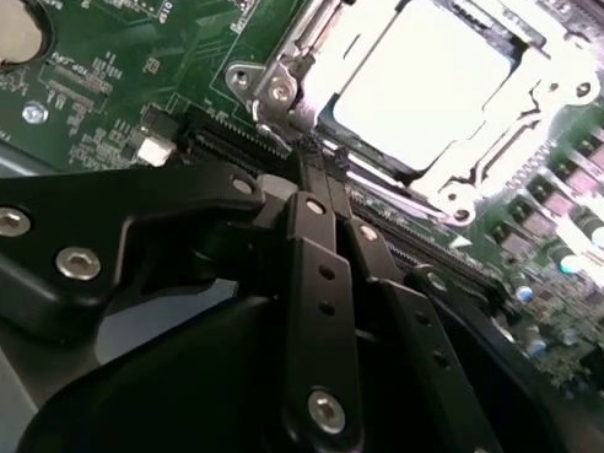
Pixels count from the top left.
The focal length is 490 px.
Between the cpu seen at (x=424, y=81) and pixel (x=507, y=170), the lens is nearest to the cpu seen at (x=424, y=81).
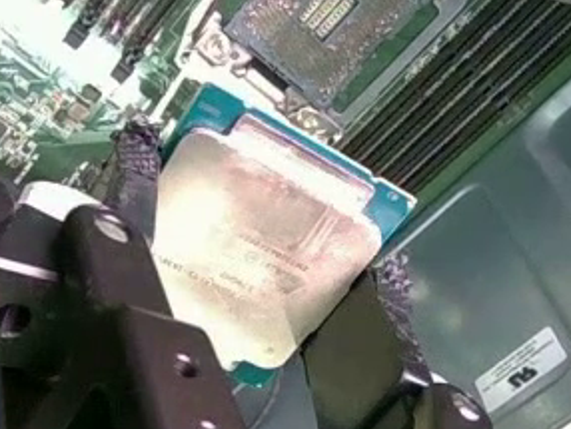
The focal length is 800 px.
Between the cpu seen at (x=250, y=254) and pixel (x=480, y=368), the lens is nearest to the cpu seen at (x=250, y=254).
